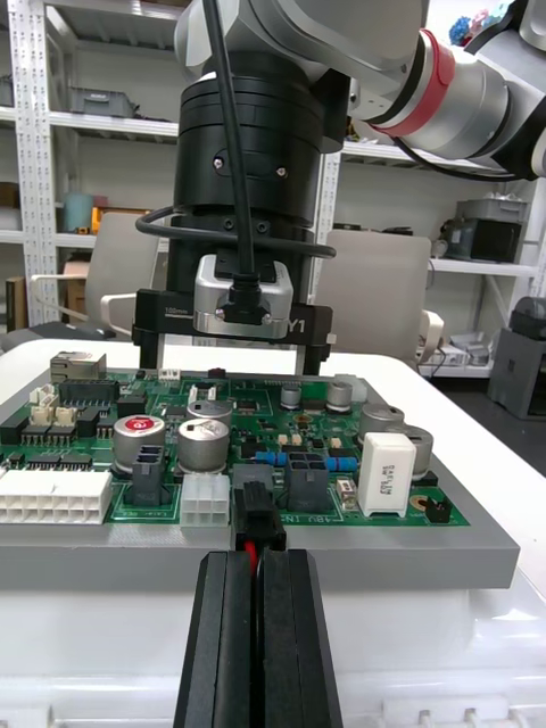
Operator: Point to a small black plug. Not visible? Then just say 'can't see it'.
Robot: [257, 524]
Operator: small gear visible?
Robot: no
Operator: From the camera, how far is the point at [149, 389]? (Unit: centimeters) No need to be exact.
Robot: It's 24 cm away.
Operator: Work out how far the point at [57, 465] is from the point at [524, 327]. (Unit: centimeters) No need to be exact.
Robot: 273 cm or so.
